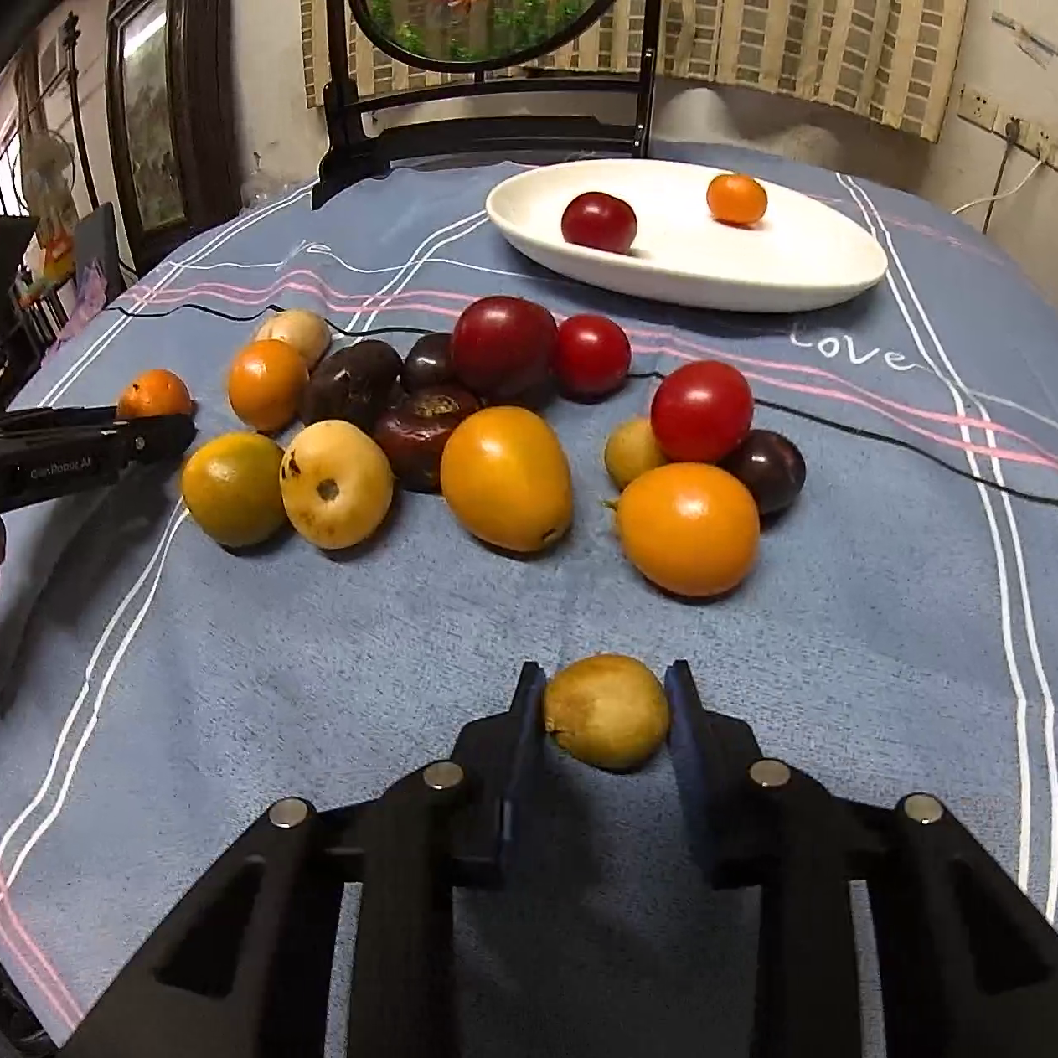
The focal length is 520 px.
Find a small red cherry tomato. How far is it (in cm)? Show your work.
Position in the image: (703, 402)
Edge pixels: (650, 407), (752, 414)
Size in pixels = sqrt((752 - 650)^2 + (414 - 407)^2) = 102 px
Real size ≈ 2.8 cm
Depth = focal length * real size / size in pixels = 520 * 2.8 / 102 = 14.3 cm
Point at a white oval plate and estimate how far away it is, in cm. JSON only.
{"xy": [805, 259], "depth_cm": 28.5}
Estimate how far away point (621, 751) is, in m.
0.103
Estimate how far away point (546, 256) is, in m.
0.222
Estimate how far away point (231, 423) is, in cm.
18.6
